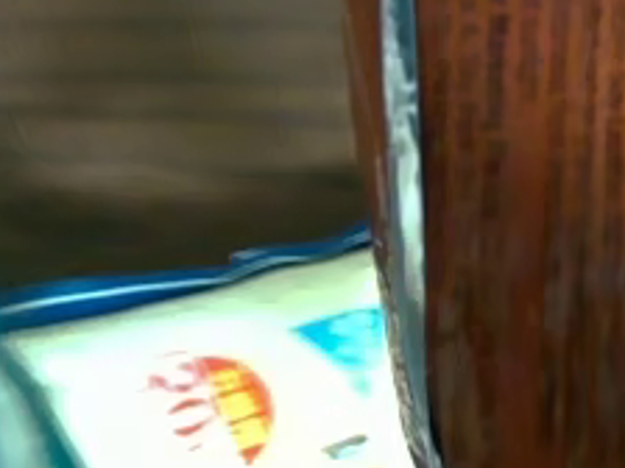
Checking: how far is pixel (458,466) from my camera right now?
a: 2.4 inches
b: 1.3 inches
a
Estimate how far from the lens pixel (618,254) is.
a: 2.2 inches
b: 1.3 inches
a
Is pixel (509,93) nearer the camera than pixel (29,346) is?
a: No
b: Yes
b
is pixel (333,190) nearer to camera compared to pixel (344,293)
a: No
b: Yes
a
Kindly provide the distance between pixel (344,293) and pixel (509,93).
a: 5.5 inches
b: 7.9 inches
b
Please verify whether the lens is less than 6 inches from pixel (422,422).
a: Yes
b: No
a
